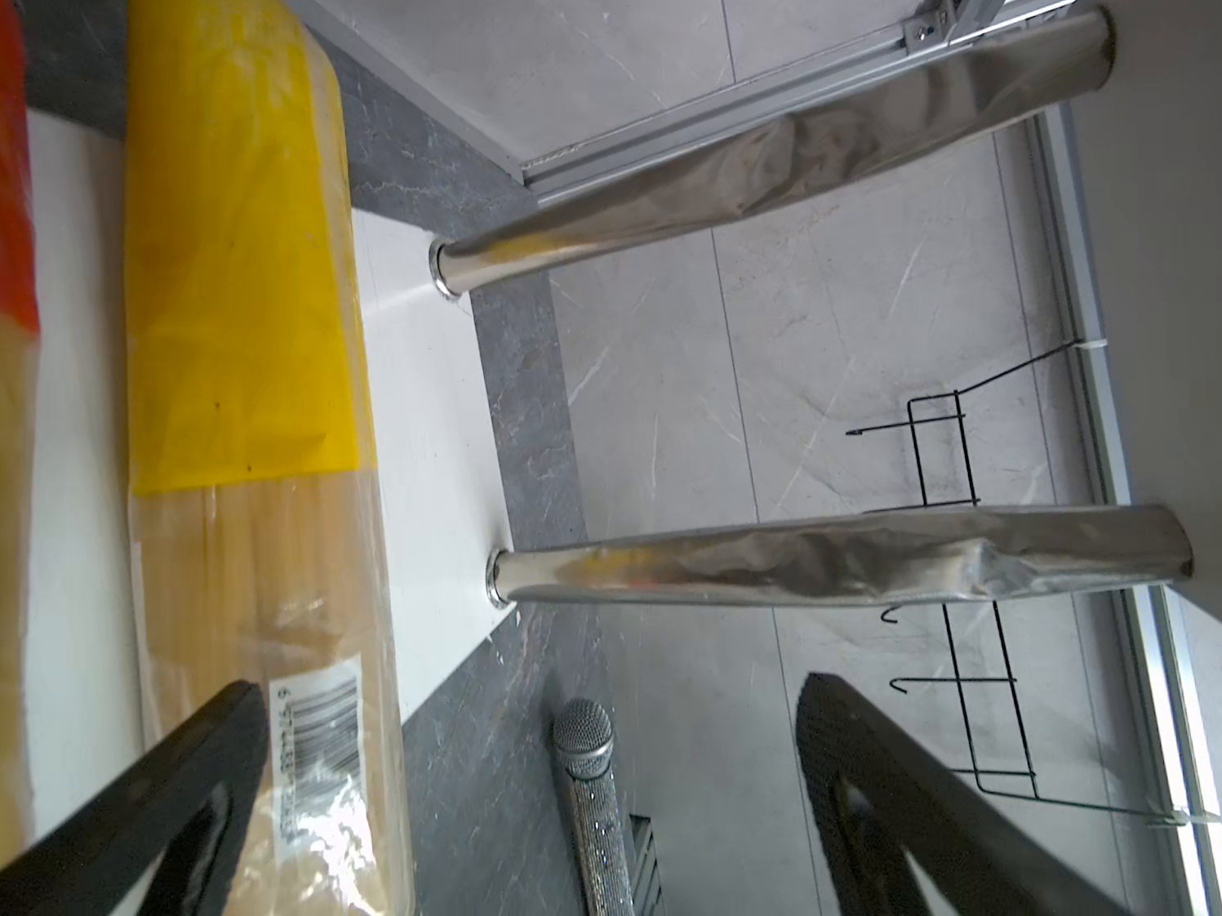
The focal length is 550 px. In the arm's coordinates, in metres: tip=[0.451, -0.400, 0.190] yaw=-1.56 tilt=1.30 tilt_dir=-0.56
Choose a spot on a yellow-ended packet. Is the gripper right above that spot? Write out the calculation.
Yellow-ended packet: pixel (252, 362)
Going straight down, the gripper lands at: (144, 720)
Error right in the image: about -0.022 m (measured in the arm's xy plane; from this camera angle, the point appears right of the landing spot)
Error up in the image: about 0.074 m
Image right, in the arm's axes = (cos(yaw), sin(yaw)) = (cos(-1.56), sin(-1.56)) = (0.011, -1.000)
Image up, in the arm's axes = (-sin(yaw), cos(yaw)) = (1.000, 0.011)
Move = error right * image right + error up * image up = -0.022 * (0.011, -1.000) + 0.074 * (1.000, 0.011) = (0.074, 0.023) m
Goal = tip + move = (0.451, -0.400) + (0.074, 0.023) = (0.525, -0.377) m
Length of the move = sqrt(0.074^2 + 0.023^2) = 0.077 m
Lined up (within 0.02 m)? 0.077 >= 0.02, so no
